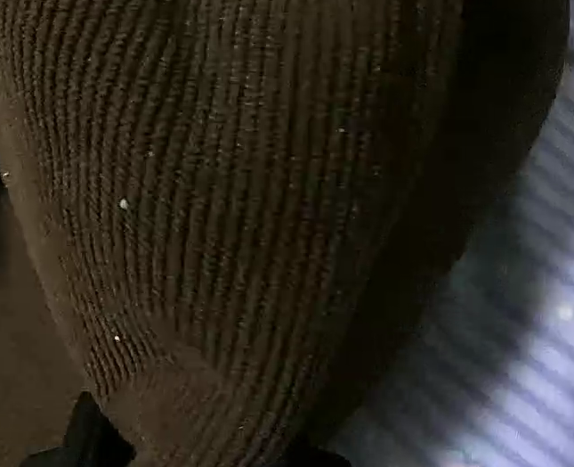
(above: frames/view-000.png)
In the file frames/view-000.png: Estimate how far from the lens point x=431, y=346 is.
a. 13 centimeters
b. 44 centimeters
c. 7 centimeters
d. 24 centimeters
a.
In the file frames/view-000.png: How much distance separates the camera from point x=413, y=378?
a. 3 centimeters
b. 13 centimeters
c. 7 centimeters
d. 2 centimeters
b.
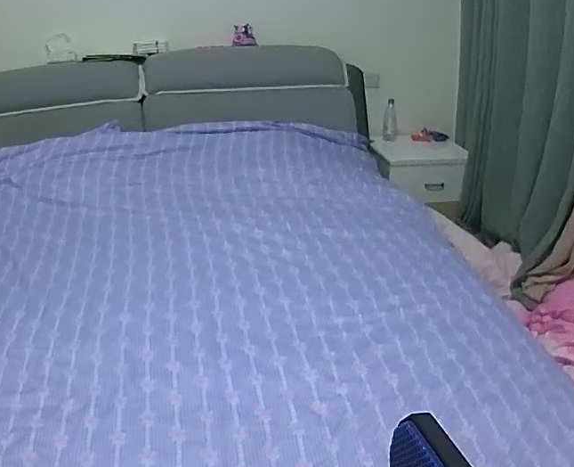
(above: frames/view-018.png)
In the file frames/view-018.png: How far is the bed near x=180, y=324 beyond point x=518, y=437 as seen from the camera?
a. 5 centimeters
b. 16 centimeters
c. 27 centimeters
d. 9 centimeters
c.
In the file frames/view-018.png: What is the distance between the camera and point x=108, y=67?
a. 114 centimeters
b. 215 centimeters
b.
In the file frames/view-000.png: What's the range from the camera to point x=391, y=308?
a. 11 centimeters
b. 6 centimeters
a.
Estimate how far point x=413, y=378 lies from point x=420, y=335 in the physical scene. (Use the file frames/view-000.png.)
1 centimeter
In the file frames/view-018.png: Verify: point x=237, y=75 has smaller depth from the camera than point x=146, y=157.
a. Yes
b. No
b.
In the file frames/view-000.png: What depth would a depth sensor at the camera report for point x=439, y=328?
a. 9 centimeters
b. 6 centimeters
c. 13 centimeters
c.
